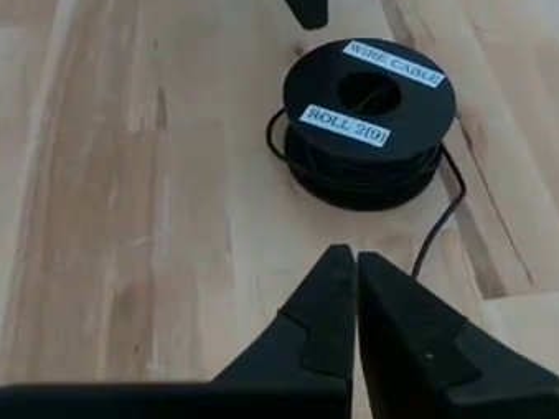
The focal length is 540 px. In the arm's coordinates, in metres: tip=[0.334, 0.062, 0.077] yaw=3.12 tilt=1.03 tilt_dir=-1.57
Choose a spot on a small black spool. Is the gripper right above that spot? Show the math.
Small black spool: at (371, 101)
Where the gripper would land: (344, 394)
Error right in the picture ≈ 0.014 m
Error up in the picture ≈ 0.103 m
Picture right, in the arm's axes = (cos(yaw), sin(yaw)) = (cos(3.12), sin(3.12)) = (-1.000, 0.022)
Picture up, in the arm's axes = (-sin(yaw), cos(yaw)) = (-0.022, -1.000)
Move = error right × picture right + error up × picture up = 0.014 × (-1.000, 0.022) + 0.103 × (-0.022, -1.000) = (-0.016, -0.103) m
New position = tip + move = (0.334, 0.062) + (-0.016, -0.103) = (0.318, -0.041) m
Distance to move = √((-0.016)² + (-0.103)²) = 0.104 m
Lined up (within 0.02 m)? 0.104 ≥ 0.02, so no
